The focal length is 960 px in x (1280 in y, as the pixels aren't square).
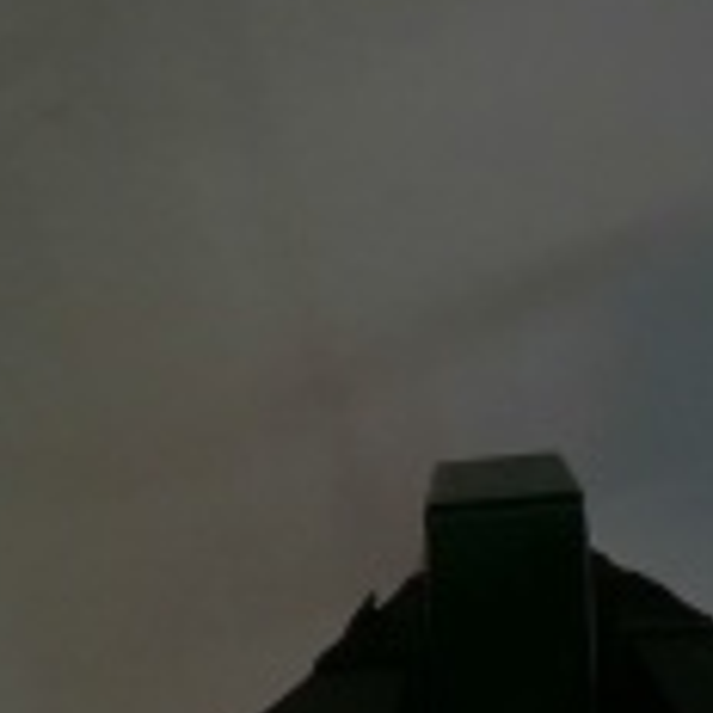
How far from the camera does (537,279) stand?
196mm

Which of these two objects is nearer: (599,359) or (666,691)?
(666,691)

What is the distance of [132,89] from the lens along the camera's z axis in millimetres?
202

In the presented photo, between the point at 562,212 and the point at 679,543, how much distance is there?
58 mm

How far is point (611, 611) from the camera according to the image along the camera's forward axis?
117 mm

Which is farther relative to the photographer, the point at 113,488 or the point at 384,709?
the point at 113,488

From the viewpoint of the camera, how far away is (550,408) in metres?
0.197

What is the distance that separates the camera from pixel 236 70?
0.655ft

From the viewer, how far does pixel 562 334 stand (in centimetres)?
19.6

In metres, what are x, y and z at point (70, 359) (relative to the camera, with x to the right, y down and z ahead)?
(-0.058, 0.001, 0.207)

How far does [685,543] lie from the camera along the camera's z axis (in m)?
0.196

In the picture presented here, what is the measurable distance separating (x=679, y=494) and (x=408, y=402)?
5.9 cm

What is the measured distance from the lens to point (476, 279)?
0.197 metres

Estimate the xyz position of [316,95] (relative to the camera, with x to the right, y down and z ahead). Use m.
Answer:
(-0.007, -0.038, 0.198)

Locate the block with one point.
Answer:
(507, 586)

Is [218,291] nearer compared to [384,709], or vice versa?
[384,709]

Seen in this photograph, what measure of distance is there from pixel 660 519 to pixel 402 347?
0.199 feet

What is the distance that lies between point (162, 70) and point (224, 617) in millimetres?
85
